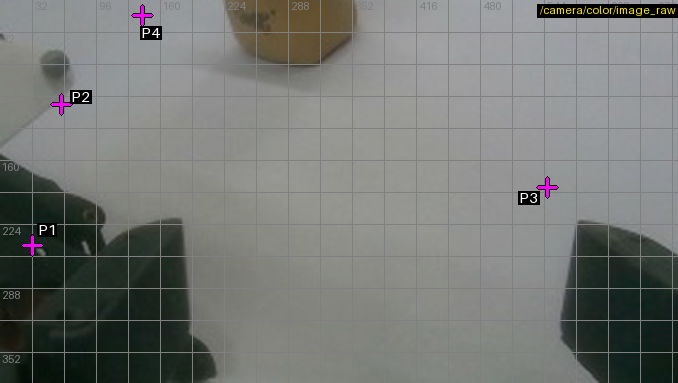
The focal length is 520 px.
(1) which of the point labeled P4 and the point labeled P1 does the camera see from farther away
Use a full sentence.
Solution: Of the point labeled P4 and the point labeled P1, the one farther from the camera is the point labeled P4.
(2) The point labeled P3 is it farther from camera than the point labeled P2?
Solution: No.
